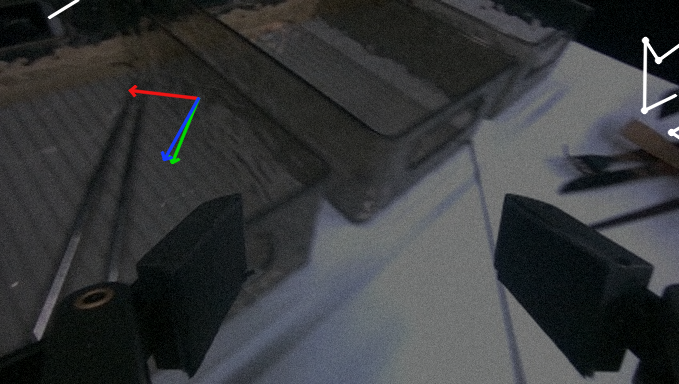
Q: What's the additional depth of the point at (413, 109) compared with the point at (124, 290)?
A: Just about 0.259 m.
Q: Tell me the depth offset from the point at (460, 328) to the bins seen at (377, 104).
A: About 0.124 m.
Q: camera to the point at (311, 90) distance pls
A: The point at (311, 90) sits about 0.193 m away.
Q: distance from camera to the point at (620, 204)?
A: I'd say 0.281 m.
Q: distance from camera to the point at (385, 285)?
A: Depth: 0.205 m.
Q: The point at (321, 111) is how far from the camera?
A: Looks like 0.195 m.
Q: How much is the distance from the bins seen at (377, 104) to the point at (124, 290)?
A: Around 0.283 m, point to point.
